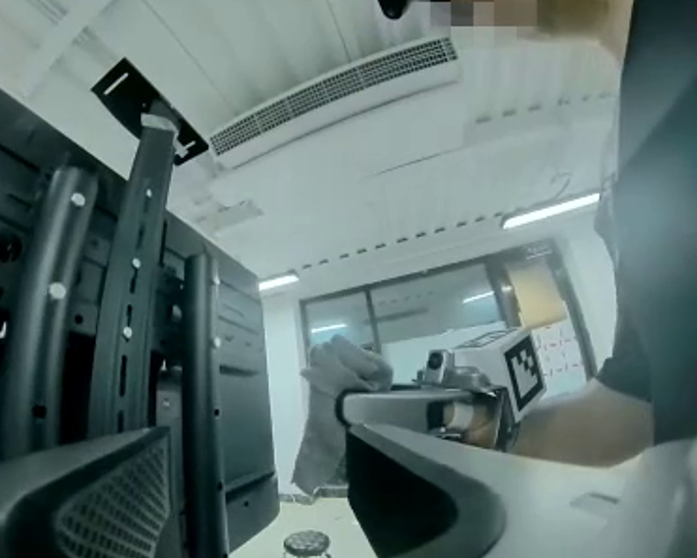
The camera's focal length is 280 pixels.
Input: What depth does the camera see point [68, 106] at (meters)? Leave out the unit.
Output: 0.981
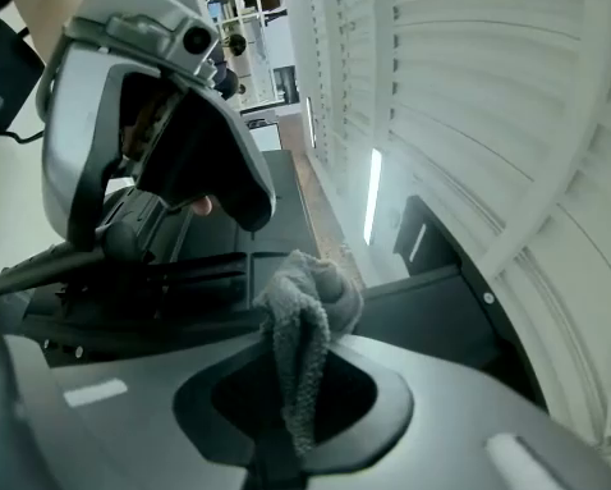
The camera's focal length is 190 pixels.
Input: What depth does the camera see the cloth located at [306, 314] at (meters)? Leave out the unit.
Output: 0.087
